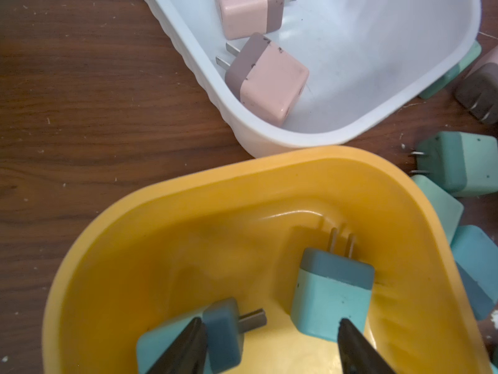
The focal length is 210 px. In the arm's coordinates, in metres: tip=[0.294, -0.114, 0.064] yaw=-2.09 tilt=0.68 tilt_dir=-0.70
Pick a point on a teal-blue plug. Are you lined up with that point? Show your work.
Teal-blue plug: pixel (227, 326)
Where the gripper would land if lowered vertically: (259, 299)
Gap right in the image ≈ -0.018 m
Gap up in the image ≈ 0.000 m
Image right, in the arm's axes = (cos(yaw), sin(yaw)) = (cos(-2.09), sin(-2.09)) = (-0.496, -0.868)
Image up, in the arm's axes = (-sin(yaw), cos(yaw)) = (0.868, -0.496)
Move = gap right * image right + gap up * image up = -0.018 * (-0.496, -0.868) + 0.000 * (0.868, -0.496) = (0.009, 0.016) m
Goal = tip + move = (0.294, -0.114) + (0.009, 0.016) = (0.303, -0.098) m
Distance to move = sqrt(0.009^2 + 0.016^2) = 0.018 m
Lined up (within 0.02 m)? 0.018 < 0.02, so yes
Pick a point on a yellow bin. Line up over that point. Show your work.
Yellow bin: pixel (207, 237)
Where the gripper would land if lowered vertically: (259, 299)
Gap right in the image ≈ -0.035 m
Gap up in the image ≈ 0.037 m
Image right, in the arm's axes = (cos(yaw), sin(yaw)) = (cos(-2.09), sin(-2.09)) = (-0.496, -0.868)
Image up, in the arm's axes = (-sin(yaw), cos(yaw)) = (0.868, -0.496)
Move = gap right * image right + gap up * image up = -0.035 * (-0.496, -0.868) + 0.037 * (0.868, -0.496) = (0.049, 0.012) m
Goal = tip + move = (0.294, -0.114) + (0.049, 0.012) = (0.343, -0.102) m
Distance to move = sqrt(0.049^2 + 0.012^2) = 0.050 m
Lined up already (within 0.02 m)? 0.050 >= 0.02, so no
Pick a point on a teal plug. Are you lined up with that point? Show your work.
Teal plug: pixel (458, 157)
Where the gripper would land if lowered vertically: (259, 299)
Gap right in the image ≈ 0.138 m
Gap up in the image ≈ 0.088 m
Image right, in the arm's axes = (cos(yaw), sin(yaw)) = (cos(-2.09), sin(-2.09)) = (-0.496, -0.868)
Image up, in the arm's axes = (-sin(yaw), cos(yaw)) = (0.868, -0.496)
Move = gap right * image right + gap up * image up = 0.138 * (-0.496, -0.868) + 0.088 * (0.868, -0.496) = (0.008, -0.163) m
Goal = tip + move = (0.294, -0.114) + (0.008, -0.163) = (0.302, -0.277) m
Distance to move = sqrt(0.008^2 + (-0.163)^2) = 0.163 m
Lined up (within 0.02 m)? 0.163 >= 0.02, so no
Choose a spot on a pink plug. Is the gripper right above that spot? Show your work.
Pink plug: pixel (248, 17)
Where the gripper would land if lowered vertically: (259, 299)
Gap right in the image ≈ -0.010 m
Gap up in the image ≈ 0.185 m
Image right, in the arm's axes = (cos(yaw), sin(yaw)) = (cos(-2.09), sin(-2.09)) = (-0.496, -0.868)
Image up, in the arm's axes = (-sin(yaw), cos(yaw)) = (0.868, -0.496)
Move = gap right * image right + gap up * image up = -0.010 * (-0.496, -0.868) + 0.185 * (0.868, -0.496) = (0.166, -0.083) m
Goal = tip + move = (0.294, -0.114) + (0.166, -0.083) = (0.460, -0.197) m
Distance to move = sqrt(0.166^2 + (-0.083)^2) = 0.186 m
Lined up (within 0.02 m)? 0.186 >= 0.02, so no
